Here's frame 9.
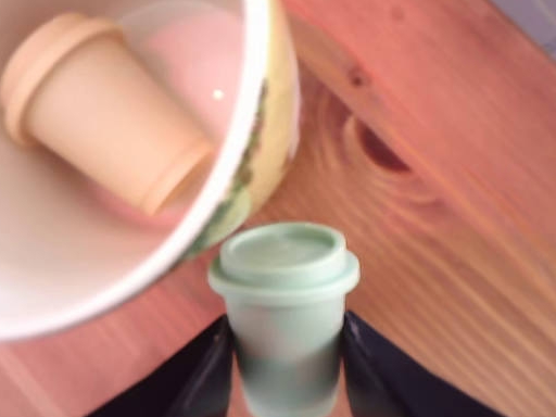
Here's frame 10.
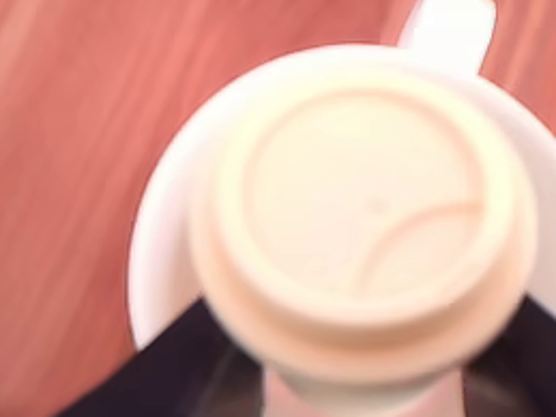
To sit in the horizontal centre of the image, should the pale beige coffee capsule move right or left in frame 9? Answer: Right.
